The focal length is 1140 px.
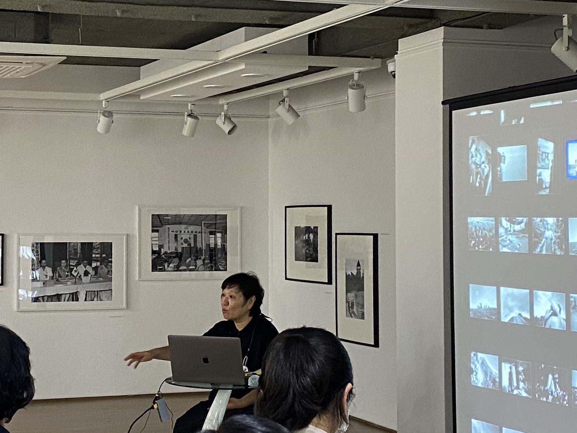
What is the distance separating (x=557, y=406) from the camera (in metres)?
5.61

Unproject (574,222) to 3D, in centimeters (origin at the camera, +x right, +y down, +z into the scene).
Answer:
(132, 3, 551)

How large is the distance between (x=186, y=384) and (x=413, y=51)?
2559 millimetres

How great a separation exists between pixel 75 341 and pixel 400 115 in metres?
4.68

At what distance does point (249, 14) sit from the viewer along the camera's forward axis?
7.52 m

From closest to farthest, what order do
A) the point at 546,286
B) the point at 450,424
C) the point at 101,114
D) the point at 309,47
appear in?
the point at 546,286
the point at 450,424
the point at 309,47
the point at 101,114

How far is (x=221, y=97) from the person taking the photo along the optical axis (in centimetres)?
1047

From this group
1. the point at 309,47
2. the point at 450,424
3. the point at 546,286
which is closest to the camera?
the point at 546,286

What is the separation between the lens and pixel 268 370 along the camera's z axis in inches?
123

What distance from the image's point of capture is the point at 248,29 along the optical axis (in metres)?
7.51

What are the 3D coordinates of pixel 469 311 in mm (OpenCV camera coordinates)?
(966, 514, 6321)

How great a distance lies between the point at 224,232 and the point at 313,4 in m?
4.33

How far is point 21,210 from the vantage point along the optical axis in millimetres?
10405

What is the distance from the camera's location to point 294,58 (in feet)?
25.5

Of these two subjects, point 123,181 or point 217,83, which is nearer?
point 217,83

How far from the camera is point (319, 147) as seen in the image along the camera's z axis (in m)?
10.5

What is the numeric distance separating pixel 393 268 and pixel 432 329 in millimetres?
2449

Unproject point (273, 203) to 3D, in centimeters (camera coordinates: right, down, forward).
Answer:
(-15, -13, 1140)

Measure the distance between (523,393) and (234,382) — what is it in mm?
1438

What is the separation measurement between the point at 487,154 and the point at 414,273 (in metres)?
1.21

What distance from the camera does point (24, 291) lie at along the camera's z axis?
1039 cm

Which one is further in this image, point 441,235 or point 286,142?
point 286,142
